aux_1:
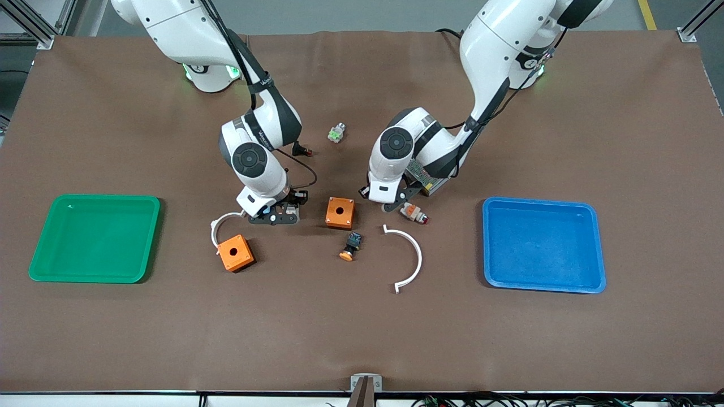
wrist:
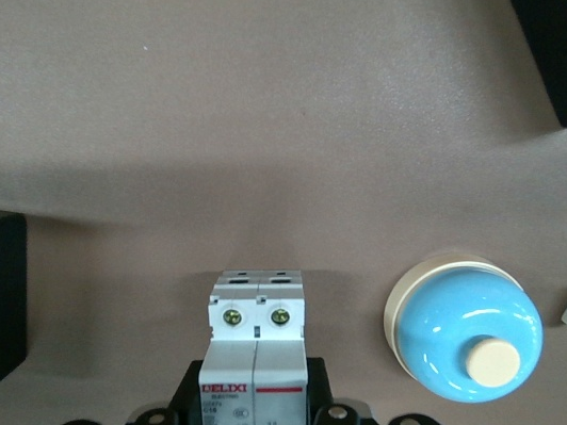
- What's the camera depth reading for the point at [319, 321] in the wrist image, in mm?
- It's roughly 196 mm from the lens.
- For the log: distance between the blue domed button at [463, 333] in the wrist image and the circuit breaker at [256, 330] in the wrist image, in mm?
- Around 80 mm.
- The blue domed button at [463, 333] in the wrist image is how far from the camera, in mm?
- 158 mm.
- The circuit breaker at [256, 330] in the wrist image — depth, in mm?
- Estimated at 153 mm.
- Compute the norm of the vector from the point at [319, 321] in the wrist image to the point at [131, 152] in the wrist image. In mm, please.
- Straight line: 116 mm.
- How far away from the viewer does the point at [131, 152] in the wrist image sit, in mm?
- About 184 mm.
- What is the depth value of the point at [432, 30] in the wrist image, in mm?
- 172 mm.
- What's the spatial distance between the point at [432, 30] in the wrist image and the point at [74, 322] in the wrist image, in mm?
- Roughly 210 mm in a straight line.
